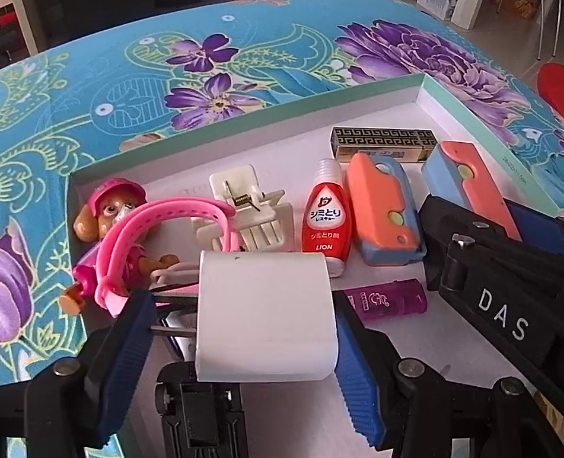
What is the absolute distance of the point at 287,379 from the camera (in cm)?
10.8

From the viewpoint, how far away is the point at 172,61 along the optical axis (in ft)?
0.974

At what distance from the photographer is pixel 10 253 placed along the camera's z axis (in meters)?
0.187

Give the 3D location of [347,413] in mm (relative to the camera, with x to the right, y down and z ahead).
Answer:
(34, 92, 163)

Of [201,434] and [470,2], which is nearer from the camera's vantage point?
[201,434]

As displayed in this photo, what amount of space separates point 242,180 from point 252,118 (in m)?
0.073

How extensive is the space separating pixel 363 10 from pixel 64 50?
358 mm

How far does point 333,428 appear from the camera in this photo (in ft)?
0.519

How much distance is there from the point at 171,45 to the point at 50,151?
0.528ft

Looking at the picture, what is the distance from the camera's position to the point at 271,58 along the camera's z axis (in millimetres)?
313

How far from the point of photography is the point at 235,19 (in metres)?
0.342

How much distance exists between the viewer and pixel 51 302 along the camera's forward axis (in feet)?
0.577

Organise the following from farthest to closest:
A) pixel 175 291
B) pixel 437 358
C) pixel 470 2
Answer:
pixel 470 2 > pixel 437 358 > pixel 175 291

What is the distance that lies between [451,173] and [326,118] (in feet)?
0.395

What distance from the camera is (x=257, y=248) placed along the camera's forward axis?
0.192 metres

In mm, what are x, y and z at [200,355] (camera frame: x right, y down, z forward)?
(-22, 37, 98)

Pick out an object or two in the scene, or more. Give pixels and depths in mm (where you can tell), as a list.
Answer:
- white plug adapter [263, 316]: 106 mm
- pink strap [163, 227]
- black toy car [206, 435]: 125 mm
- red bottle [326, 219]: 198 mm
- gold patterned box [385, 141]: 245 mm
- cream hair clip [246, 210]: 169 mm

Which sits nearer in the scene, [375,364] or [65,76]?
[375,364]
